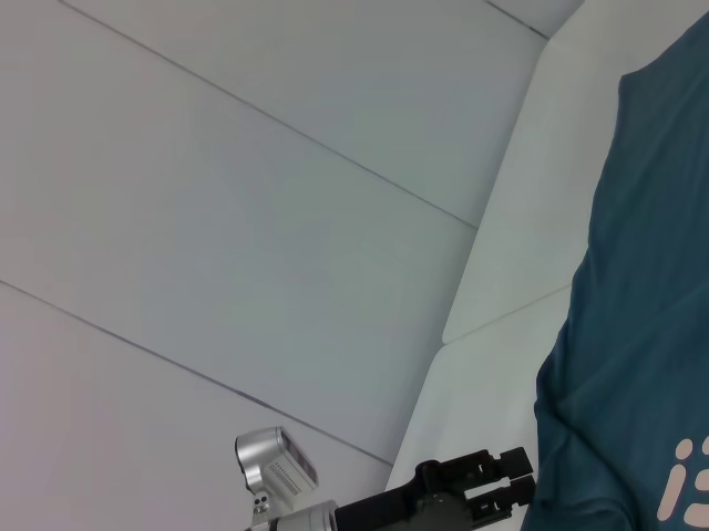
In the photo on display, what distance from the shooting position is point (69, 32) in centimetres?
95.9

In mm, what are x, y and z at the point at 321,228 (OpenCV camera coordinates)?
(-60, -62, 1016)

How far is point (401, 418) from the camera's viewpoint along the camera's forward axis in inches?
38.73

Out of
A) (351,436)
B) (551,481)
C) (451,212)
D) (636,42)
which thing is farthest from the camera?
(451,212)

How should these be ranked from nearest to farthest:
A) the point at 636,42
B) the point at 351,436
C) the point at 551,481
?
1. the point at 551,481
2. the point at 636,42
3. the point at 351,436

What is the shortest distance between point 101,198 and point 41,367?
0.237 metres

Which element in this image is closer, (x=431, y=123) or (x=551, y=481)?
(x=551, y=481)

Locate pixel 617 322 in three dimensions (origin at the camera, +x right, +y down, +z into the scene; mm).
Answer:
(210, 44, 552)

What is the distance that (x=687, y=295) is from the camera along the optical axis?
46.9cm

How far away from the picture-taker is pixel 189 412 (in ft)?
2.943

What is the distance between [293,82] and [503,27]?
0.416 meters

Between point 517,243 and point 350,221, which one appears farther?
point 350,221

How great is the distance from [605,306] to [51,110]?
30.12 inches

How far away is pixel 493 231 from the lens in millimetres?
985

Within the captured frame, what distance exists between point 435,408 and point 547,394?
292 mm

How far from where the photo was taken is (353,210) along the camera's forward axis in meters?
1.039

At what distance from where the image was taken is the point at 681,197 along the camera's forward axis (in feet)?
1.803

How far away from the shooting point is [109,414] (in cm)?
86.7

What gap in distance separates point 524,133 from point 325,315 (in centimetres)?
43.2

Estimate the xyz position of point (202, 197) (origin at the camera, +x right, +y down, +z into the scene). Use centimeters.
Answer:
(-22.9, -10.3, 96.8)

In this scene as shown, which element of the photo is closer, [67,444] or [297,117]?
[67,444]

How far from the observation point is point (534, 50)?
3.984 ft

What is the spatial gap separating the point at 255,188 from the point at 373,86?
0.893 ft
